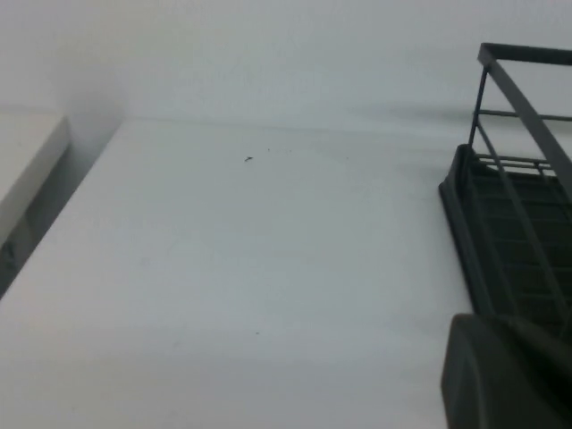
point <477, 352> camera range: 92 millimetres
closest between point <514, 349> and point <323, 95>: Point <514, 349>
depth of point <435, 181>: 501 millimetres
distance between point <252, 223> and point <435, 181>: 182 millimetres
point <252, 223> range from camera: 438 millimetres
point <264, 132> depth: 574 millimetres
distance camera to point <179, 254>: 398 millimetres
